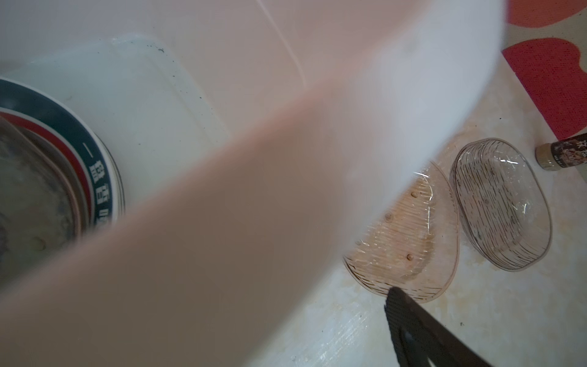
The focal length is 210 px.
Operator: Looking at the gripper, is the amber plate at <404, 254> off to its left or its right?
Robot: Looks like right.
Operator: Camera distance of the amber plate at <404, 254>? No need to be exact.
Robot: Maybe 0.22 m.
